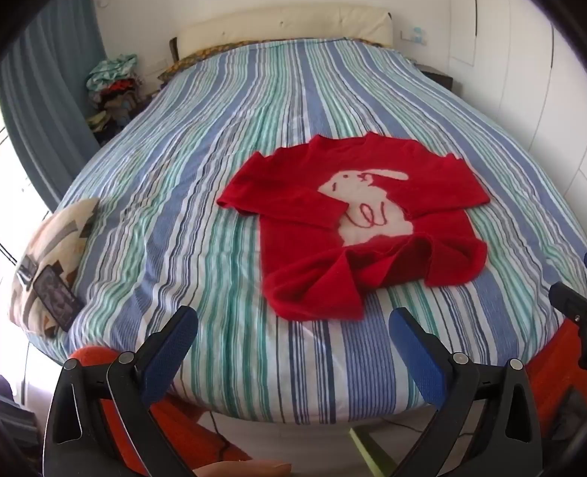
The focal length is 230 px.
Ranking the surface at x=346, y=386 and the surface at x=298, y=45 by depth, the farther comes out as the surface at x=298, y=45.
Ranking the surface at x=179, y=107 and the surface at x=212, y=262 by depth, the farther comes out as the surface at x=179, y=107.
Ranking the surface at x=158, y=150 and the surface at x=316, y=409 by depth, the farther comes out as the surface at x=158, y=150.
